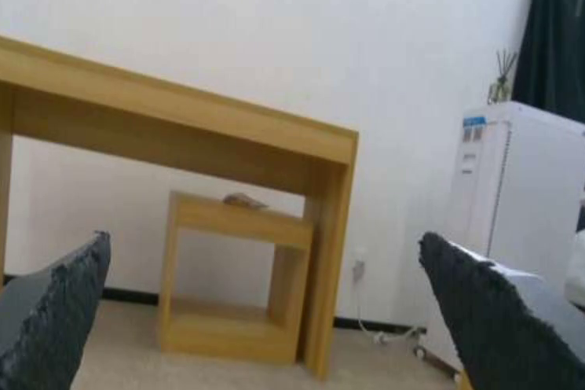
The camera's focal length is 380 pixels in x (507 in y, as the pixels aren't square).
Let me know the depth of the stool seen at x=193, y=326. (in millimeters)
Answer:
around 1546 millimeters
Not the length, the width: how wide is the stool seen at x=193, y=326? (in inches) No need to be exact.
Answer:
around 23 inches
